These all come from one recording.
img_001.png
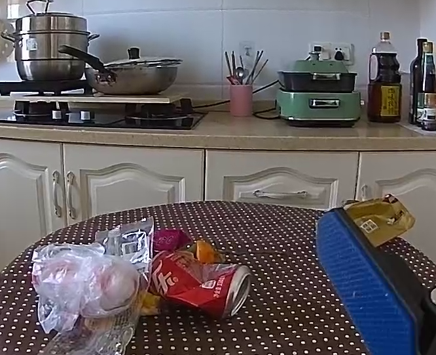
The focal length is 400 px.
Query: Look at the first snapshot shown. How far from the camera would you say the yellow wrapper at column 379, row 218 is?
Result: Maybe 22.4 in.
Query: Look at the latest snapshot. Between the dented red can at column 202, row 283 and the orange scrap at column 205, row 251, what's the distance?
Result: Roughly 3.1 in in a straight line.
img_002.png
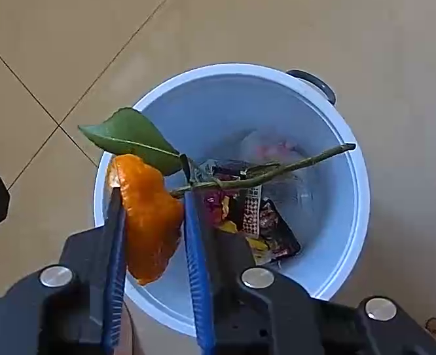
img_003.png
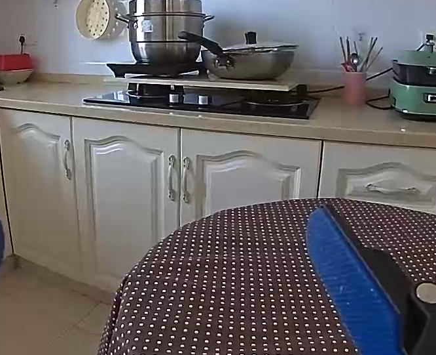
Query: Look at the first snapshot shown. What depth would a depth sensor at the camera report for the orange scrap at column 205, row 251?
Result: Its depth is about 19.4 in.
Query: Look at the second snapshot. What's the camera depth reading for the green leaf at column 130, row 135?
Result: 6.0 in from the camera.
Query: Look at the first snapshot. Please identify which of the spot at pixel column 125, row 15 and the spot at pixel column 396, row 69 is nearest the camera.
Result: It's the spot at pixel column 396, row 69.
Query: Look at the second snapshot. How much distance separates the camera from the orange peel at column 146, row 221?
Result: About 4.4 in.
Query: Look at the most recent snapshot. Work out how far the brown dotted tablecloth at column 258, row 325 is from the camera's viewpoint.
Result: 16.9 in.
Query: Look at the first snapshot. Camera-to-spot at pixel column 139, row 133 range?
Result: Its depth is about 41.8 in.
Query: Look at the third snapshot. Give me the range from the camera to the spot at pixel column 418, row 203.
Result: It's about 39.0 in away.
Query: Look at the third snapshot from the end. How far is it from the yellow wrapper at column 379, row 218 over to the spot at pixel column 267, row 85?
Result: approx 40.3 in
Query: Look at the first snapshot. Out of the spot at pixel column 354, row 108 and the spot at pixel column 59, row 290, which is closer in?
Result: The spot at pixel column 59, row 290 is closer.
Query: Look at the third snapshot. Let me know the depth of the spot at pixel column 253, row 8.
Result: Looks like 59.9 in.
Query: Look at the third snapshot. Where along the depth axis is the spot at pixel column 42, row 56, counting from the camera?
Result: 77.7 in or so.
